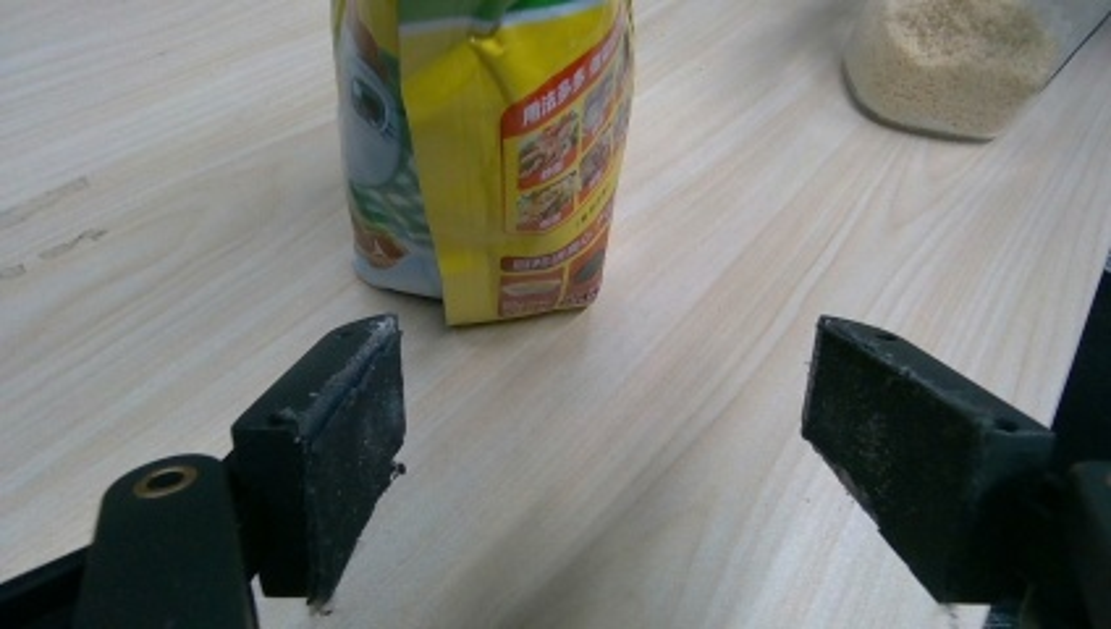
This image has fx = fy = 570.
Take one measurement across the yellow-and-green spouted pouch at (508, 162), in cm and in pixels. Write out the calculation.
Actual span ≈ 6.5 cm
Endpoints: (344, 162), (622, 162)
Apparent span = 622 − 344 = 278 px
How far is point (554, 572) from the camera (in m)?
0.138
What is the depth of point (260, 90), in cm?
23.3
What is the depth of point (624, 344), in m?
0.177
